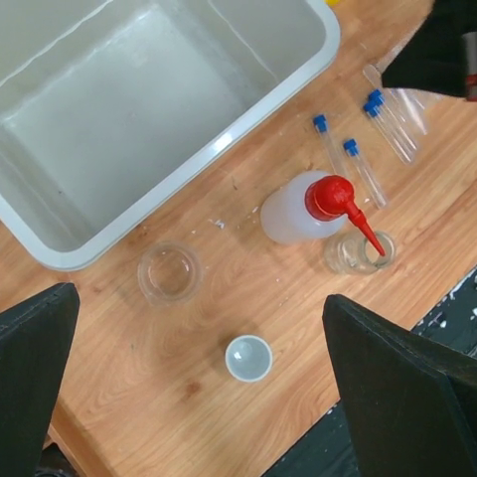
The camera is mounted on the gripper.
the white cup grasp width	45 mm
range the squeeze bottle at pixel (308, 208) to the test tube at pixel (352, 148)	162 mm
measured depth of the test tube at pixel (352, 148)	465 mm
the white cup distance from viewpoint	425 mm
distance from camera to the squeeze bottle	345 mm
